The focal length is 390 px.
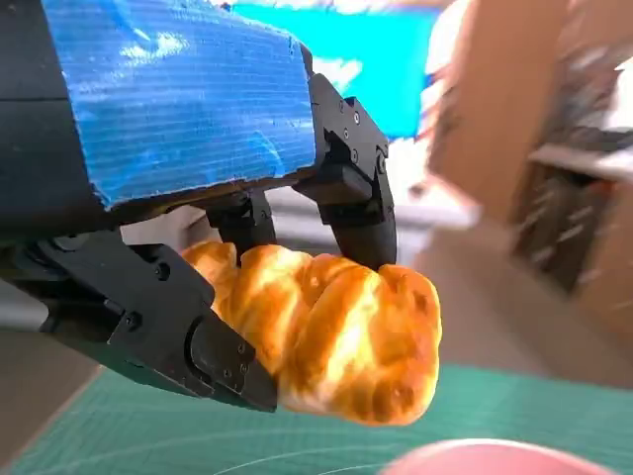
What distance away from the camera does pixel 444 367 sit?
426 millimetres

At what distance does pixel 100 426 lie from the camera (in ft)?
0.950

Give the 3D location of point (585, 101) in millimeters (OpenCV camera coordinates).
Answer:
(1980, -1017, 2819)

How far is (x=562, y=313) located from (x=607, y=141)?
1255 millimetres

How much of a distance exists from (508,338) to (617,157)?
4.740 feet

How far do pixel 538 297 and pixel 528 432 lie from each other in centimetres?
243.3

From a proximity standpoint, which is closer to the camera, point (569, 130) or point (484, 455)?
point (484, 455)

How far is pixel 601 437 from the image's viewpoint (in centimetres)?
35.4

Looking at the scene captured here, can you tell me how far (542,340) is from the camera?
6.347 ft

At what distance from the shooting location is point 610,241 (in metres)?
2.059

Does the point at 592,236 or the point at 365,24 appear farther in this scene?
the point at 592,236

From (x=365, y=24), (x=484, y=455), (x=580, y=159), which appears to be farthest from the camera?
(x=580, y=159)

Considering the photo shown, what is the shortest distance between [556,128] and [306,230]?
2.926 meters

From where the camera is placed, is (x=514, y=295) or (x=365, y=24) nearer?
(x=365, y=24)

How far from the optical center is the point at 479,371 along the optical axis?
427 mm

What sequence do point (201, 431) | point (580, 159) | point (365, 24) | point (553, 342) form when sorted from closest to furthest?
point (201, 431)
point (365, 24)
point (553, 342)
point (580, 159)

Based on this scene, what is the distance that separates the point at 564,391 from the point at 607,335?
2.022 meters

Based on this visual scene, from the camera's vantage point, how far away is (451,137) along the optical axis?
3.456 m

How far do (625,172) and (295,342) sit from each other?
258.2 cm

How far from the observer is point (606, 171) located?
2196mm

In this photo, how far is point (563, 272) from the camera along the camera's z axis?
8.013 feet

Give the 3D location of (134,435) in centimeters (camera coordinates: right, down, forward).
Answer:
(-13.5, 14.6, 28.7)

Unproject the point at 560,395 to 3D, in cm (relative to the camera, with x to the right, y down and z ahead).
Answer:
(25.9, 16.4, 40.7)
